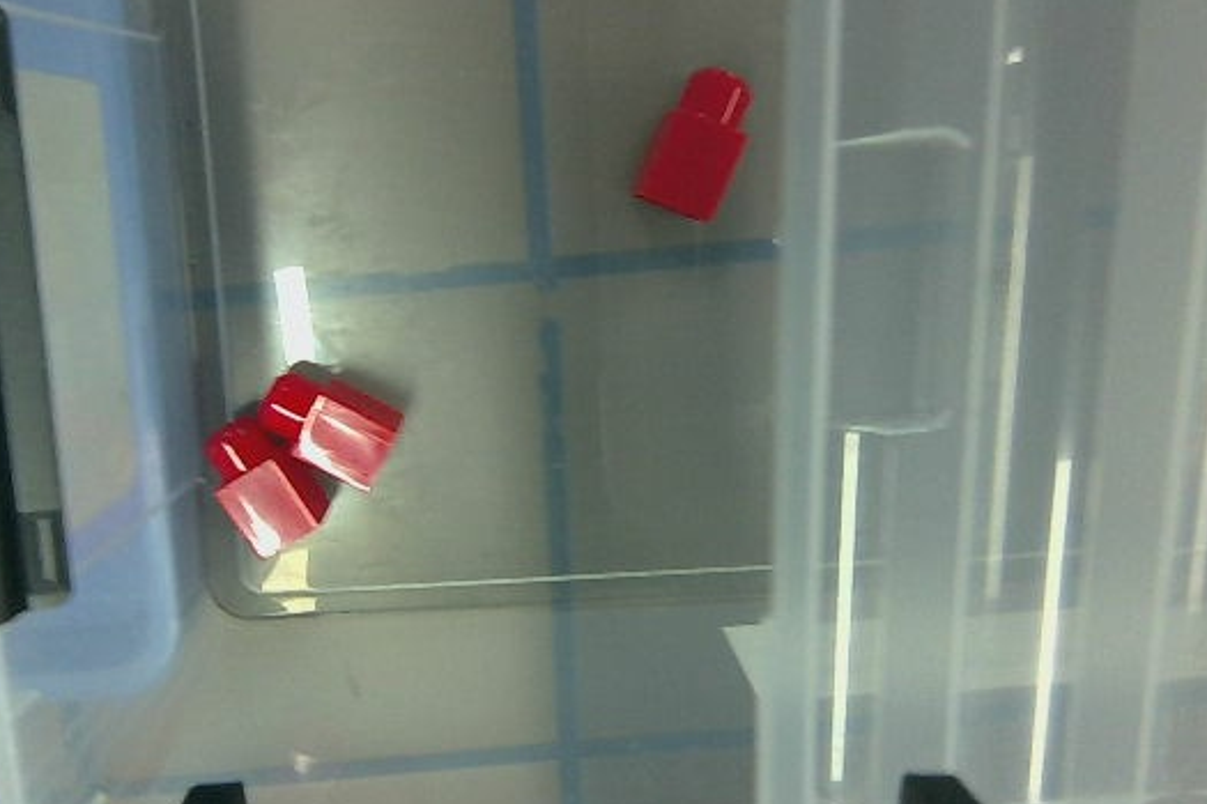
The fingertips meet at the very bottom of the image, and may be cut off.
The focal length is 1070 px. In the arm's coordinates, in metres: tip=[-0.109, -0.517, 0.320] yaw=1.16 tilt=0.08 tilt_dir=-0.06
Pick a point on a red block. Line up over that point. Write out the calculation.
Red block: pixel (700, 143)
Where the gripper would land: (496, 410)
Gap right in the image ~ 0.082 m
Gap up in the image ~ 0.112 m
Image right, in the arm's axes = (cos(yaw), sin(yaw)) = (cos(1.16), sin(1.16)) = (0.399, 0.917)
Image up, in the arm's axes = (-sin(yaw), cos(yaw)) = (-0.917, 0.399)
Move = gap right * image right + gap up * image up = 0.082 * (0.399, 0.917) + 0.112 * (-0.917, 0.399) = (-0.070, 0.120) m
Target = tip + move = (-0.109, -0.517) + (-0.070, 0.120) = (-0.179, -0.397) m
Length of the move = sqrt((-0.070)**2 + 0.120**2) = 0.139 m
Already lined up (within 0.02 m)? 0.139 >= 0.02, so no
